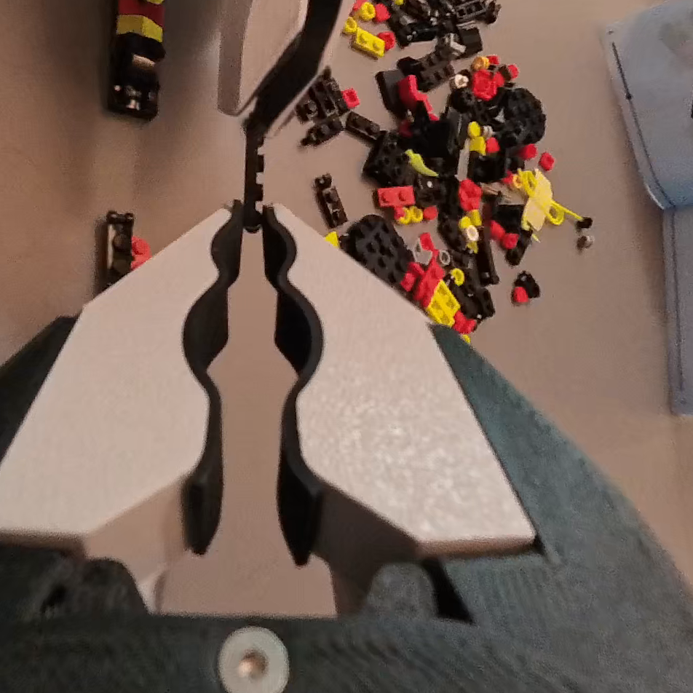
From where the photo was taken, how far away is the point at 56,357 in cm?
8.3

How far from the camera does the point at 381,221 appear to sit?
0.255 m

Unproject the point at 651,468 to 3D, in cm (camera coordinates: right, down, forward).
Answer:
(16.8, 6.3, 38.2)

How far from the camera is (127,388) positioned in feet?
0.261

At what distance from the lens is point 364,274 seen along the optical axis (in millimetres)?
107

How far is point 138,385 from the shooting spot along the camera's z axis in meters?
0.080

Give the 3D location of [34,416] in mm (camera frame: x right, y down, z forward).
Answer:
(-42, 9, 74)

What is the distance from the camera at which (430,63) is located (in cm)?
28.3

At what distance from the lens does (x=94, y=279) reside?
0.585ft

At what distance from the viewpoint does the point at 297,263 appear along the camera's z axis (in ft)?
0.350

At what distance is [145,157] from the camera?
19.0 cm

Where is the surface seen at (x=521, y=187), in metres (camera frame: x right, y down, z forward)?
(0.089, -0.088, 0.320)
